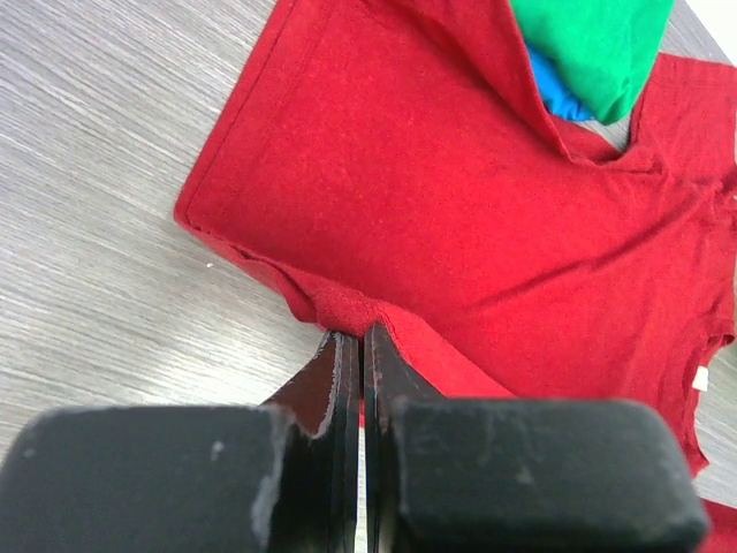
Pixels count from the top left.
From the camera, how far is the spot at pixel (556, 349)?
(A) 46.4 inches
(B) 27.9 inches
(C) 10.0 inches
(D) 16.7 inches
D
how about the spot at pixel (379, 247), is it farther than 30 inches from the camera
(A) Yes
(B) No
B
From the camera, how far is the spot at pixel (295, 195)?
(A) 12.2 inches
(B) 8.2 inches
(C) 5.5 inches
A
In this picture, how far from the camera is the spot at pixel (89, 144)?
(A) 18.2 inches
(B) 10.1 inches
B
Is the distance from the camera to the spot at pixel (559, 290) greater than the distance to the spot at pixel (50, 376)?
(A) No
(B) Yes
B
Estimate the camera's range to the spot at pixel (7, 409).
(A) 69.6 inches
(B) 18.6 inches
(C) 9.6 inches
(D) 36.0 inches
C
